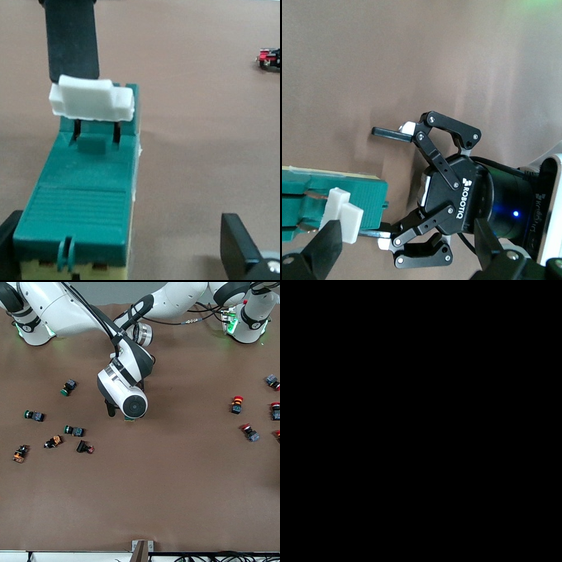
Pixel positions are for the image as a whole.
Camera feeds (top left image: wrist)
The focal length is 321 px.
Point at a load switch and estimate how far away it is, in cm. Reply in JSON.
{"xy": [86, 188], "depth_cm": 14.1}
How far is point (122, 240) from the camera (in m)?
0.121
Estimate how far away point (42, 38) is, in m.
0.401
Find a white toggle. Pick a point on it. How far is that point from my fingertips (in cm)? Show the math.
Where the fingertips would meet: at (127, 231), depth ≈ 16.4 cm
White toggle: at (90, 98), depth ≈ 14.3 cm
Forward = object depth - fingertip depth = 14.3 - 16.4 = -2.1 cm
Right of the fingertips ≈ -1.5 cm
Down from the fingertips ≈ -6.8 cm
Total distance = √(forward² + right² + down²) = √((-2.1)² + (-1.5)² + (-6.8)²) = 7.3 cm
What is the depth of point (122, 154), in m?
0.162
